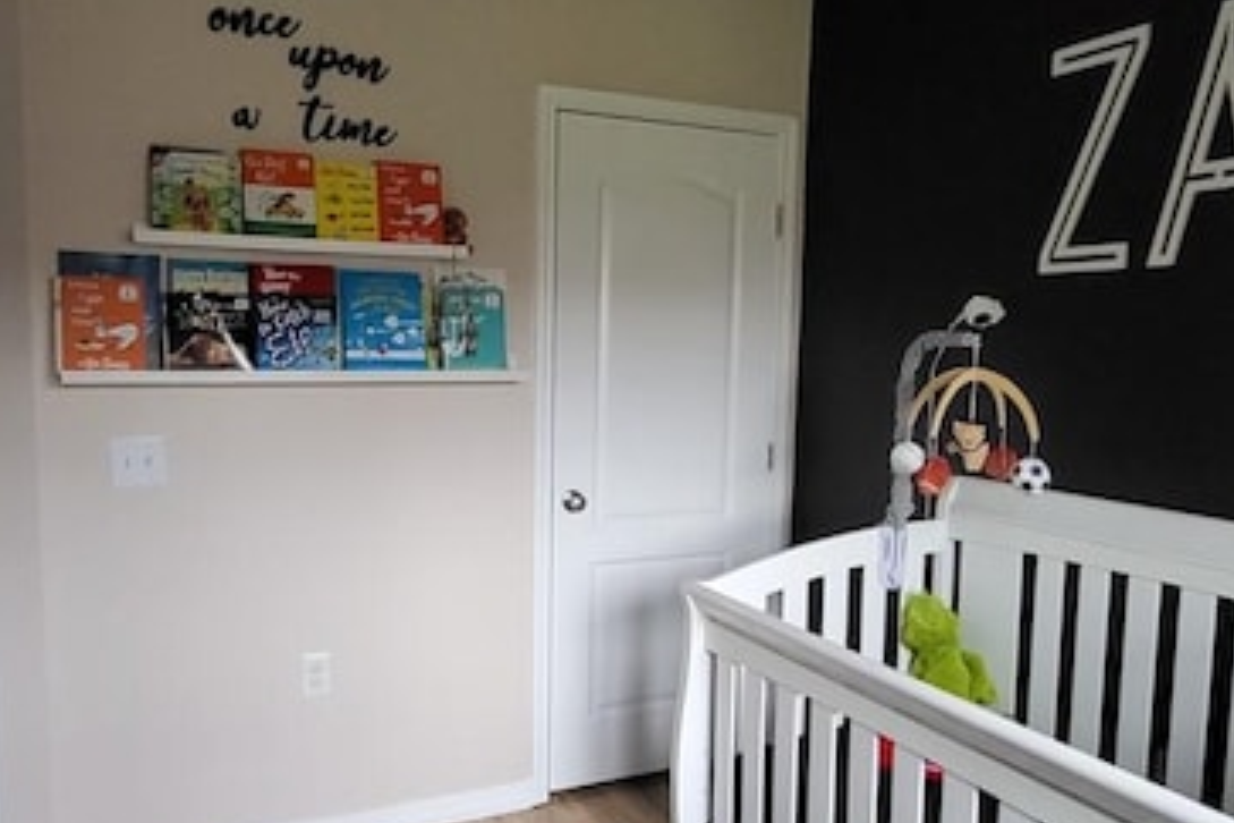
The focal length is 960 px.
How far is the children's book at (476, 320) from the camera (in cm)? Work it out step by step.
Edge pixels: (469, 268), (469, 371)
Real size ≈ 26.7 cm
Size in pixels = 371 − 268 = 103 px
Depth = focal length × real size / size in pixels = 960 × 26.7 / 103 = 248.9 cm
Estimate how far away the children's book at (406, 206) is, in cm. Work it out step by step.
Edge pixels: (410, 160), (410, 243)
Real size ≈ 20.7 cm
Size in pixels = 243 − 160 = 83 px
Depth = focal length × real size / size in pixels = 960 × 20.7 / 83 = 239.4 cm
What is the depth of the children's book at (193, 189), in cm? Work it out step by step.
Edge pixels: (146, 190), (240, 190)
Real size ≈ 21.3 cm
Size in pixels = 240 − 146 = 94 px
Depth = focal length × real size / size in pixels = 960 × 21.3 / 94 = 217.5 cm
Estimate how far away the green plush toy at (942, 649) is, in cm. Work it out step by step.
Edge pixels: (919, 591), (983, 707)
Real size ≈ 29.2 cm
Size in pixels = √((983 − 919)² + (707 − 591)²) = 132 px
Depth = focal length × real size / size in pixels = 960 × 29.2 / 132 = 212.4 cm
